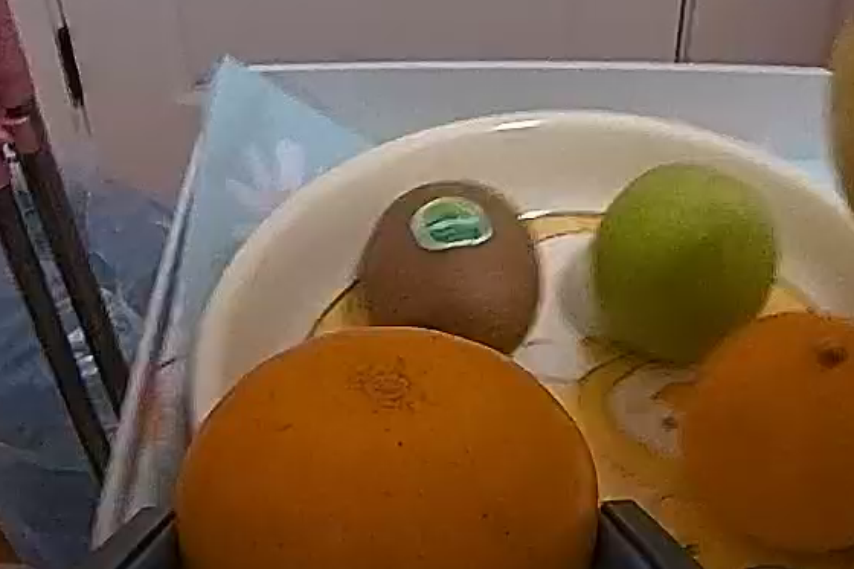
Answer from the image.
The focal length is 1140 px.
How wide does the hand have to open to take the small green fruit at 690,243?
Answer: 0.05 m.
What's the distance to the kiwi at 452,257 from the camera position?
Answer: 0.30 m.
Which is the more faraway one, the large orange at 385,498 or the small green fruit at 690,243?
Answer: The small green fruit.
